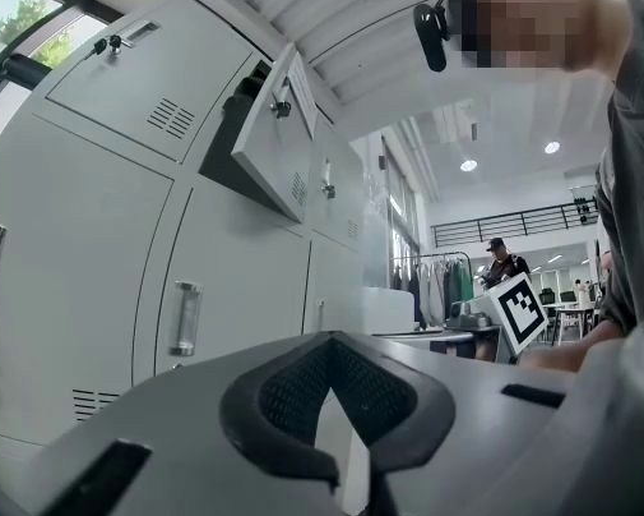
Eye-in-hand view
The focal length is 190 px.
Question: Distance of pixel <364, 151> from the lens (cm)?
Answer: 204.7 centimetres.

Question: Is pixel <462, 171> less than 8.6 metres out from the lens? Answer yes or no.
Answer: Yes.

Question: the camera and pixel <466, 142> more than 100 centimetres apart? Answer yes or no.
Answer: Yes.

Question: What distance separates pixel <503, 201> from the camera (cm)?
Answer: 440.9 centimetres.

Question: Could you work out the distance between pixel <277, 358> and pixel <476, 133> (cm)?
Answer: 590.9 centimetres.

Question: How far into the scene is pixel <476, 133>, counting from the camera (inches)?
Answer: 132.4 inches.

